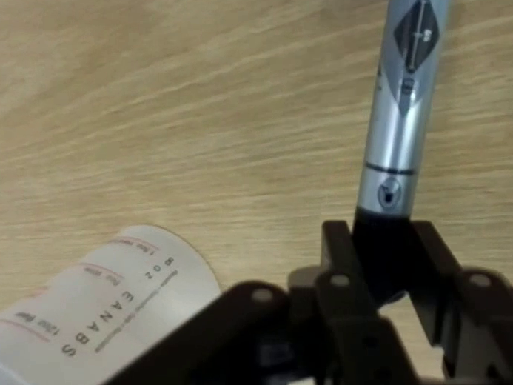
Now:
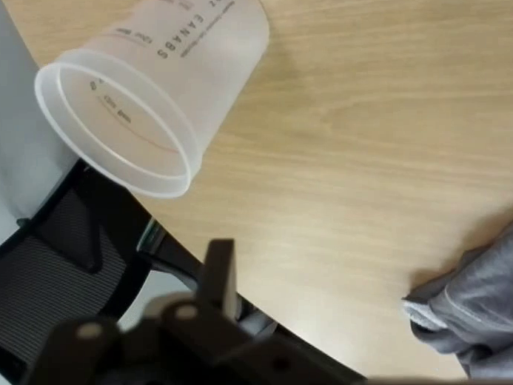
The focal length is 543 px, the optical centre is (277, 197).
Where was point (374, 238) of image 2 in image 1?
out of view
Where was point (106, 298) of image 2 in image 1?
out of view
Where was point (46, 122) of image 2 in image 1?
hidden
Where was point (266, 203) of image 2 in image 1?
out of view
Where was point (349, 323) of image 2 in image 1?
out of view
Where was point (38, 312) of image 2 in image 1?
out of view
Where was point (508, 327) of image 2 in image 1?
out of view
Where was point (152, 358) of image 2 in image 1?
on the gripper
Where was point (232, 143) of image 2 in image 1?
out of view
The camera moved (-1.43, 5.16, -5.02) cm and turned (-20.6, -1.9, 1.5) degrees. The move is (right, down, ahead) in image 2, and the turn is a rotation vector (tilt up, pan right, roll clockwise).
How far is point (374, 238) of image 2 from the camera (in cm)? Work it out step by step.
In image 1: out of view, so can't triangulate
Depth ≈ 45.2 cm
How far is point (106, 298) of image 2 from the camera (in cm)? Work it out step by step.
In image 1: out of view, so can't triangulate
Depth ≈ 109.3 cm
